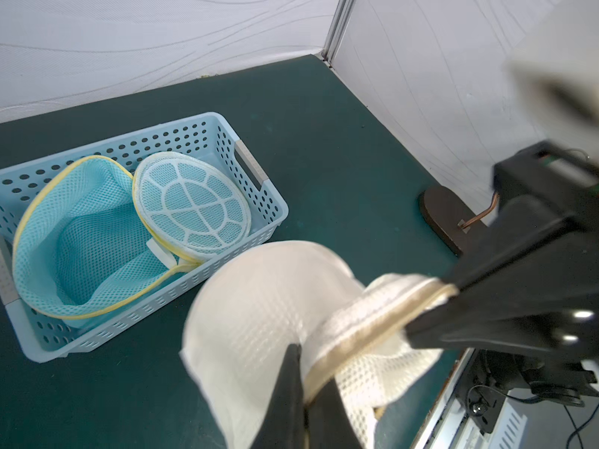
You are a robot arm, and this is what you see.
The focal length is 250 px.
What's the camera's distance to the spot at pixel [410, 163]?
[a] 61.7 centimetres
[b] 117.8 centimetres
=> [a] 61.7 centimetres
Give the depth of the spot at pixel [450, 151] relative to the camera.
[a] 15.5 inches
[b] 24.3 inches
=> [b] 24.3 inches
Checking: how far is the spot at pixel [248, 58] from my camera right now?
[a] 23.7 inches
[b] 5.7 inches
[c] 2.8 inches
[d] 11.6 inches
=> [a] 23.7 inches
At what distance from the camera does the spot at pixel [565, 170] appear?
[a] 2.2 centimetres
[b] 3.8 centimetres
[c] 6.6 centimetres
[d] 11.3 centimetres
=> [d] 11.3 centimetres
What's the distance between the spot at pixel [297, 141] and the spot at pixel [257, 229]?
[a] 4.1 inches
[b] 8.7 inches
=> [b] 8.7 inches
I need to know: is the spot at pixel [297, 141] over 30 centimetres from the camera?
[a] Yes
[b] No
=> [a] Yes
